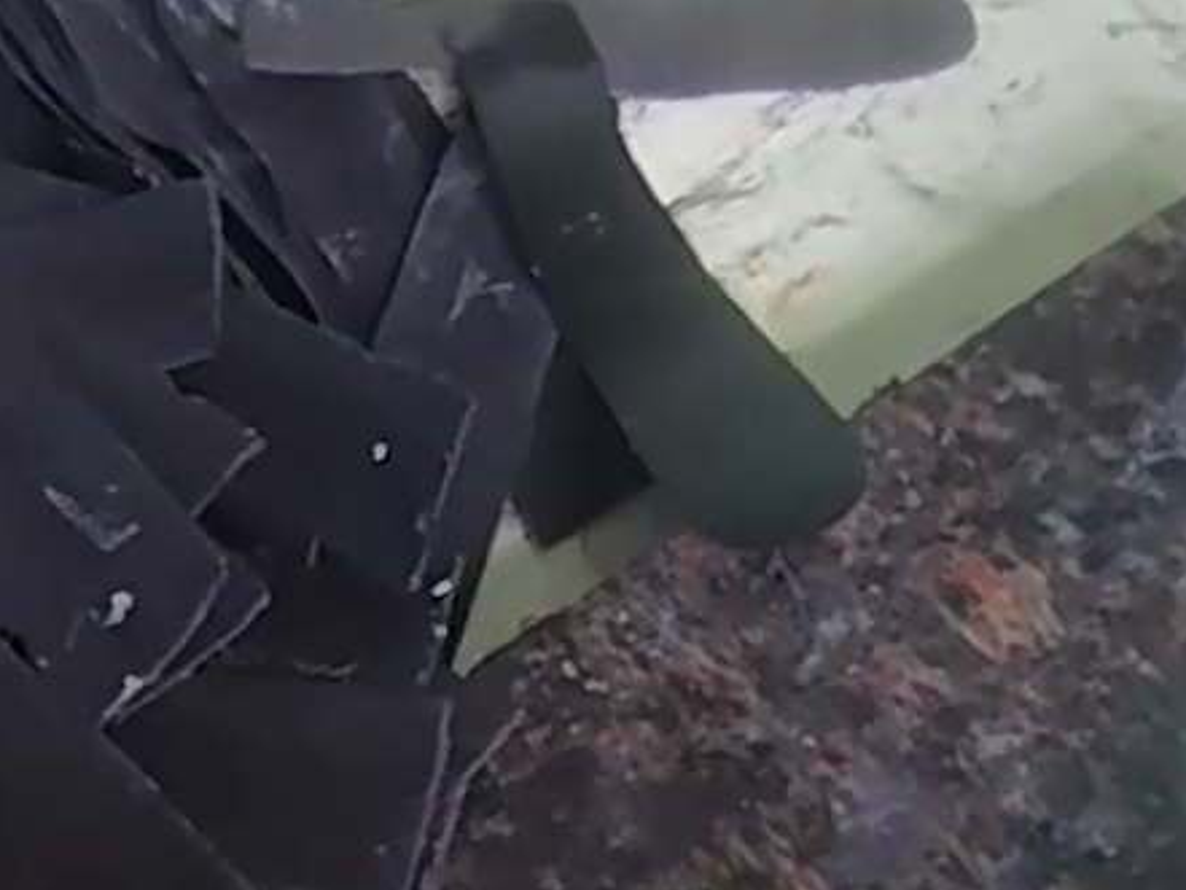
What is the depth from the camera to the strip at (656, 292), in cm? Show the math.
Opposite edges: (477, 37), (807, 539)
Physical size across the line of sight ≈ 13.1 cm
Apparent size = √((807 - 477)² + (539 - 37)²) = 601 px
Focal length ≈ 1560 px
Distance = focal length · physical size / apparent size = 1560 · 13.1 / 601 = 34.0 cm
